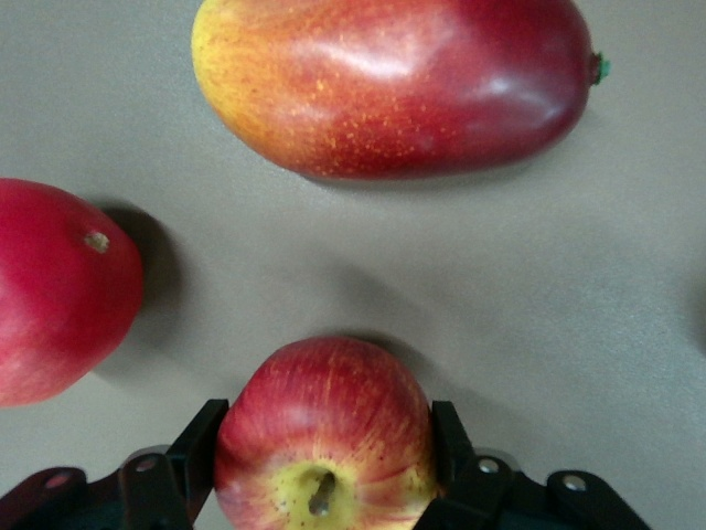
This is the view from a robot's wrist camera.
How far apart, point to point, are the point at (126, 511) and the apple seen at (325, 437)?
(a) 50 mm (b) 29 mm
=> a
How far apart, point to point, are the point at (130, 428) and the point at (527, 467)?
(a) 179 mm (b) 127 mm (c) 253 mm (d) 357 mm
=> a
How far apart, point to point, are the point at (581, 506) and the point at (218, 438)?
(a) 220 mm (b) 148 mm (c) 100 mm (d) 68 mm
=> c
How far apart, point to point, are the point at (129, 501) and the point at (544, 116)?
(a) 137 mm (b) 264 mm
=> a
